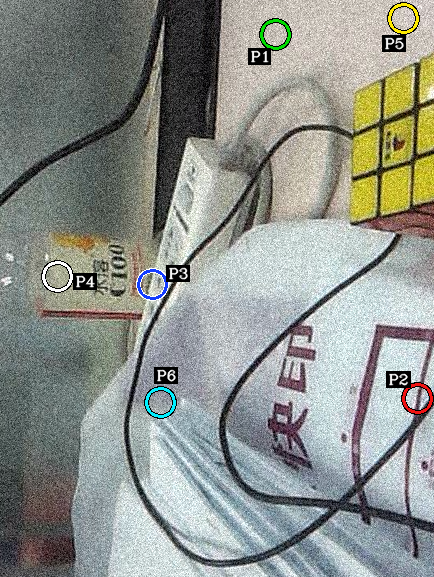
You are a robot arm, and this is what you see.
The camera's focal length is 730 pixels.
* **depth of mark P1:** 487 mm
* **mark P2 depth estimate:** 291 mm
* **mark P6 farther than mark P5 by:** 78 mm
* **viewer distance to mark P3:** 538 mm
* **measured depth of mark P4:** 541 mm
